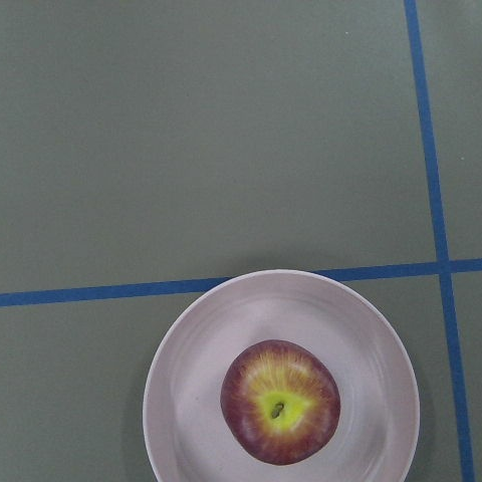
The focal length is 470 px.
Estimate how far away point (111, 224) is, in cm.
36.9
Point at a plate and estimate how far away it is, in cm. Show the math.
Pixel: (303, 308)
Endpoints: (148, 376), (414, 376)
Span in the image = 414 − 148 = 266 px
True span ≈ 19.3 cm
Distance = focal length × true span ÷ span in the image = 470 × 19.3 ÷ 266 = 34.1 cm
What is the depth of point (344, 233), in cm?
37.6
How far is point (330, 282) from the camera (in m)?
0.345
